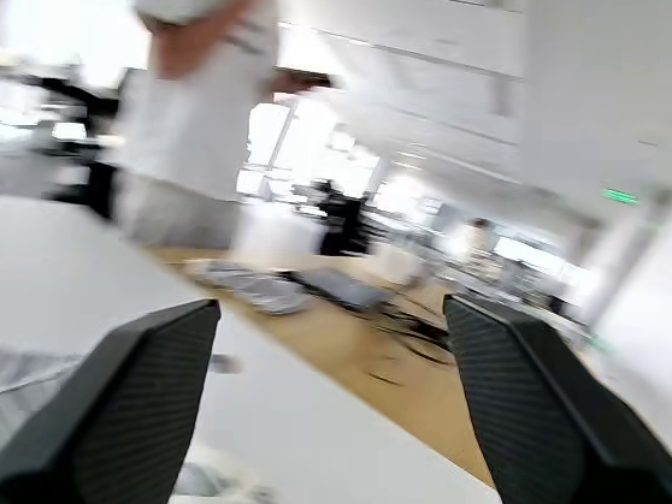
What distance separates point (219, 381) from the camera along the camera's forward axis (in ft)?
1.434

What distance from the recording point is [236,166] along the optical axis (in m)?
0.952

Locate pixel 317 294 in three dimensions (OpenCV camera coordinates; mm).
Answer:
(-45, 102, 875)

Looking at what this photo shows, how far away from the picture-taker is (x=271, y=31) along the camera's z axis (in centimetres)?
90.0

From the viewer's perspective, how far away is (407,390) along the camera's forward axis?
627 millimetres

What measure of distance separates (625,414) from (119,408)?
7.9cm

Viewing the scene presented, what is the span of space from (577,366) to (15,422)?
1.331 ft

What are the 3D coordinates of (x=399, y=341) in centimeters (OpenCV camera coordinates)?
(14.3, 20.2, 81.4)

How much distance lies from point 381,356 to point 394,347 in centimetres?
7.4

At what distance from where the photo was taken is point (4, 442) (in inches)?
11.06

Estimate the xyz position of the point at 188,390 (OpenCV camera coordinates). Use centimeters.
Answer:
(-3.4, 3.2, 8.4)

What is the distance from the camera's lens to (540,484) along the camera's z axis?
59mm

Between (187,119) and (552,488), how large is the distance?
0.937m

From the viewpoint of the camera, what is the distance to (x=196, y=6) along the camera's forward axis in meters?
0.765

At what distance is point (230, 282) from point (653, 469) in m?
0.725

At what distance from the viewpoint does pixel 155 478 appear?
7.0cm

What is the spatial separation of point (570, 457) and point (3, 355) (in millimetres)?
478

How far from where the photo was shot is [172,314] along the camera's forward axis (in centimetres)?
8.1
